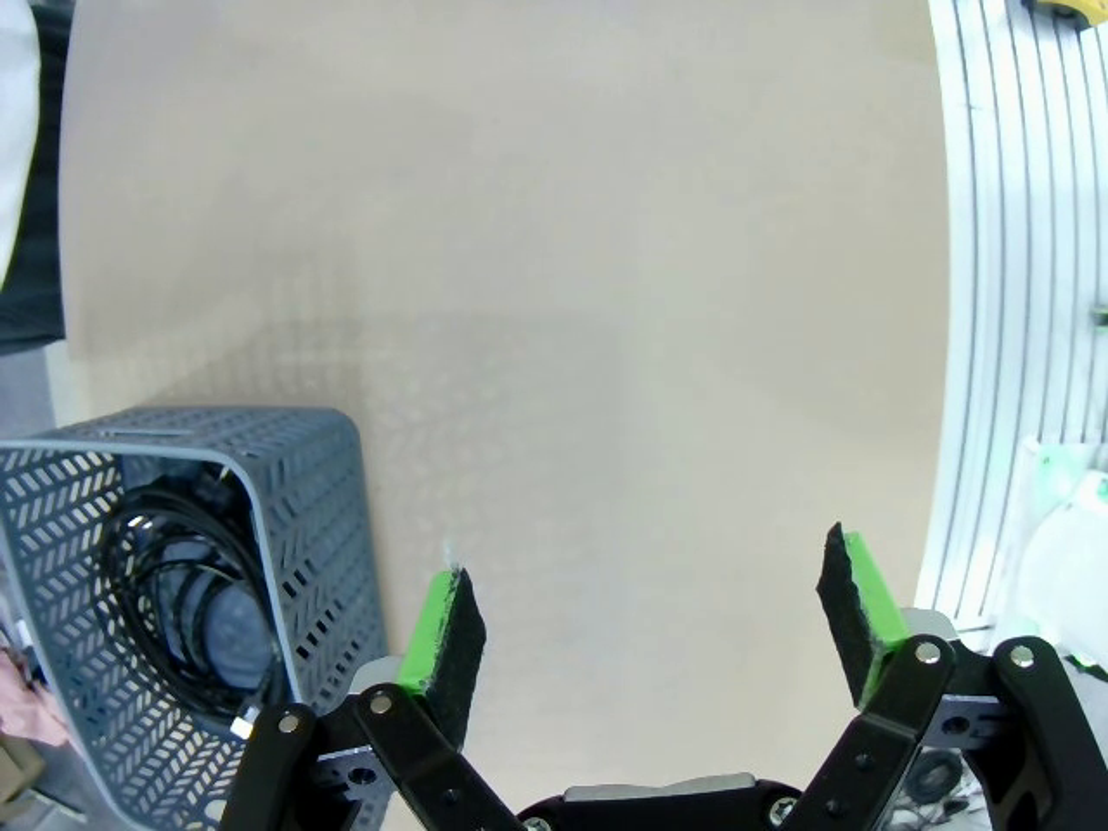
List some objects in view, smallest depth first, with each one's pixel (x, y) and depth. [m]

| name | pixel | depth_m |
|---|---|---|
| gray plastic basket | [302, 470] | 0.285 |
| black fabric | [32, 315] | 0.373 |
| black cable | [168, 547] | 0.391 |

